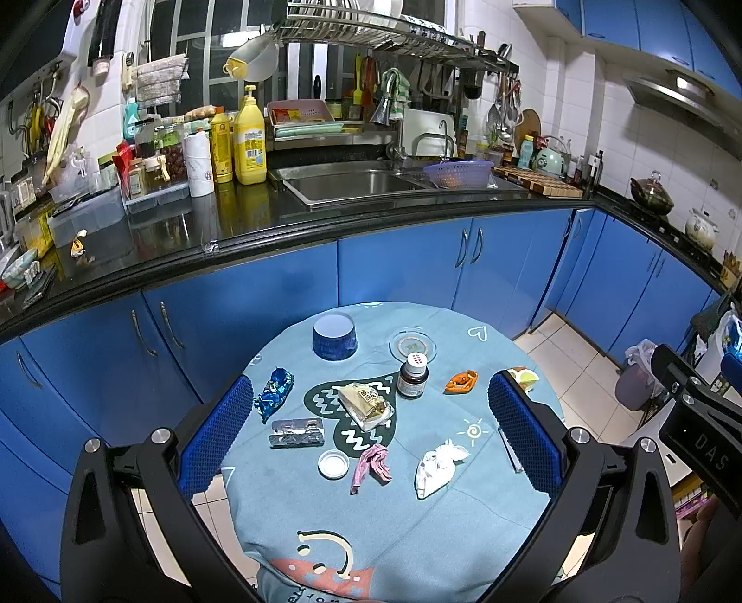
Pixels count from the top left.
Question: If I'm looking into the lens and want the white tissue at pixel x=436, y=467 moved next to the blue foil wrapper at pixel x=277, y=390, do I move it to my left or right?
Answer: right

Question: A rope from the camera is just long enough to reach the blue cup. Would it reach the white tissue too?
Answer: yes

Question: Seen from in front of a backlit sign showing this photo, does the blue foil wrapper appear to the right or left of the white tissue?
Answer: left

